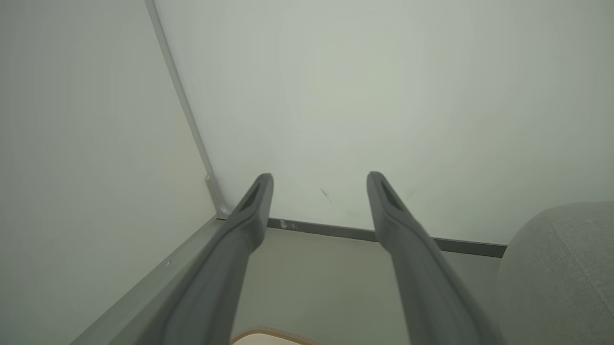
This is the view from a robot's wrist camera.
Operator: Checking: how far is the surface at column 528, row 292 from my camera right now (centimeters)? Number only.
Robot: 34.1
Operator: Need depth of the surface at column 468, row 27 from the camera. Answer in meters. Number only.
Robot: 0.477
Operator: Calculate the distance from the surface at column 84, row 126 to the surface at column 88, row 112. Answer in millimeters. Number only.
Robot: 41
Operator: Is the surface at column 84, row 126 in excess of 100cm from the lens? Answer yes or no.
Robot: No
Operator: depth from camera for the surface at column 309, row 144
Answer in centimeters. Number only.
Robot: 75.5
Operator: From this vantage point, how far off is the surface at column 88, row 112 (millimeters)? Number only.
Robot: 606
